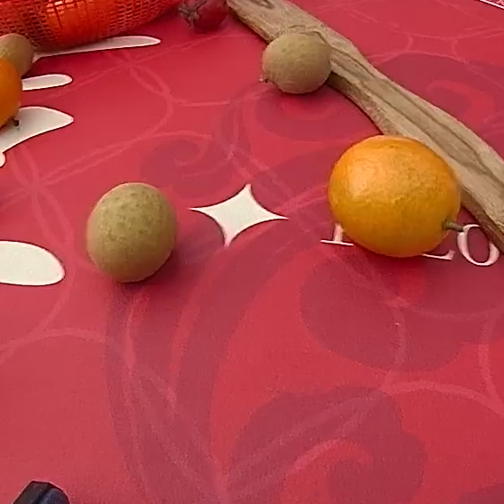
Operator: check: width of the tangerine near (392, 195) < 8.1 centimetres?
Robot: Yes
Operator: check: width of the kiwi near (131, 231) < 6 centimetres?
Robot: Yes
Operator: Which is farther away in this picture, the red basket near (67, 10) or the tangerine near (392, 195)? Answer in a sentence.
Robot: Ranking the red basket near (67, 10) and the tangerine near (392, 195) by depth, the farther comes out as the red basket.
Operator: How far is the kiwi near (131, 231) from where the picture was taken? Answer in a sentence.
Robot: Seen from the camera, the kiwi near (131, 231) lies at a depth of 14 centimetres.
